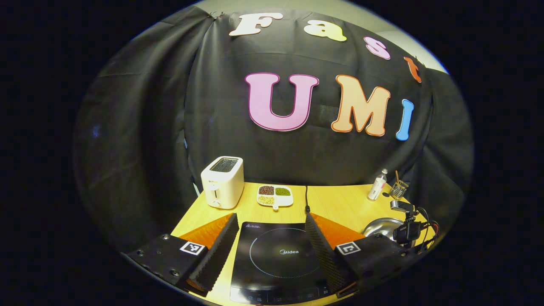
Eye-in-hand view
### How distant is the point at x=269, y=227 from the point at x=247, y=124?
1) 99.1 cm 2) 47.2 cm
2

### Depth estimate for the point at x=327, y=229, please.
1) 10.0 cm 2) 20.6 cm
1

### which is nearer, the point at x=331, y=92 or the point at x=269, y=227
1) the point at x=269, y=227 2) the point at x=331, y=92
1

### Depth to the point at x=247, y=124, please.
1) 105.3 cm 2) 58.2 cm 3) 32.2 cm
2

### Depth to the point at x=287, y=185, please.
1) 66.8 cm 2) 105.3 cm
1

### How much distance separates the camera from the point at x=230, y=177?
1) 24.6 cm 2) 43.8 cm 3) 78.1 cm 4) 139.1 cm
2

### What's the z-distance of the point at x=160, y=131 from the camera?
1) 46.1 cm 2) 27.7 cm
1

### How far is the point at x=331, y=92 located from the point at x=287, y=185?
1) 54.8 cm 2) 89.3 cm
1

